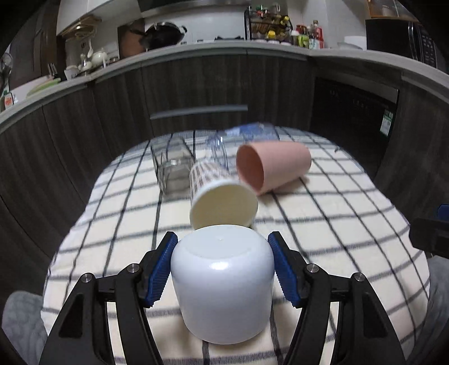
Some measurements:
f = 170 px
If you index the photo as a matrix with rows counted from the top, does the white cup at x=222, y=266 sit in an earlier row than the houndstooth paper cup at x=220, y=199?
No.
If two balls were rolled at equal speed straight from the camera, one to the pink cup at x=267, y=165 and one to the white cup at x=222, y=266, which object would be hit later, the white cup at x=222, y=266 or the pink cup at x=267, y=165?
The pink cup.
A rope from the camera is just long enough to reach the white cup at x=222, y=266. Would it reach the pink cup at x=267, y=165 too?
No.
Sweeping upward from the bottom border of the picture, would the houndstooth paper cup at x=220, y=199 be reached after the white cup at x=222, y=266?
Yes.
